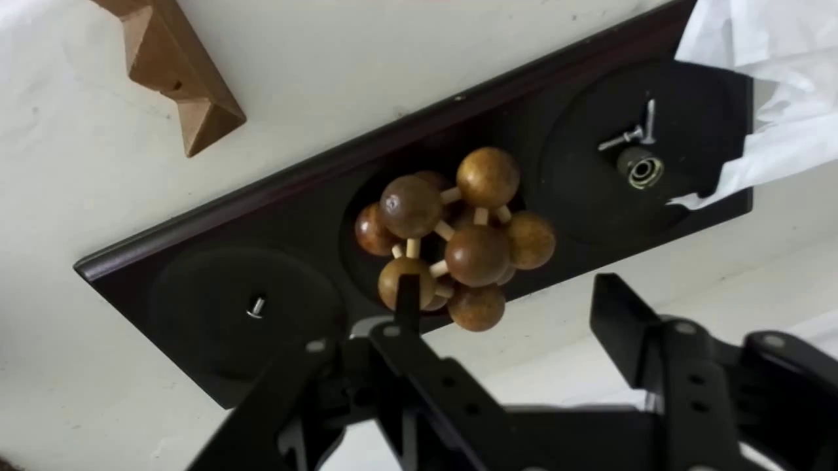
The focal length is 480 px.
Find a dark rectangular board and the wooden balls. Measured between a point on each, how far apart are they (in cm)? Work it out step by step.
Dark rectangular board: pixel (262, 216), depth ≈ 20.4 cm
Wooden balls: pixel (476, 256), depth ≈ 16.9 cm
Difference in the image plane ≈ 8.8 cm
Depth difference = 20.4 - 16.9 = 3.5 cm
Straight-line distance = √(difference in the image plane² + depth difference²) = √(8.8² + 3.5²) = 9.5 cm
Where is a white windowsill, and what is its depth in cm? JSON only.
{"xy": [313, 71], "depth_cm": 18.4}
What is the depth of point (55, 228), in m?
0.206
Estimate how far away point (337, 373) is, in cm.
11.2
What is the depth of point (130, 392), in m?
0.267
